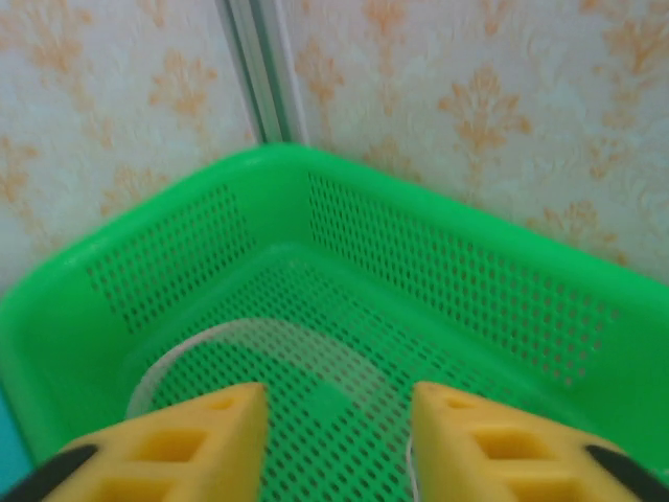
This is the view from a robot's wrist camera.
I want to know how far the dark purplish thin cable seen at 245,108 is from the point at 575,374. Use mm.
can't see any dark purplish thin cable
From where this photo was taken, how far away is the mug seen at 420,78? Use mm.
no mug visible
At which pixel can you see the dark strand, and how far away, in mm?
not in frame
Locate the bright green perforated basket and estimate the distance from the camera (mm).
439,263, 288 mm
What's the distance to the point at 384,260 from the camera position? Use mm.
328 mm
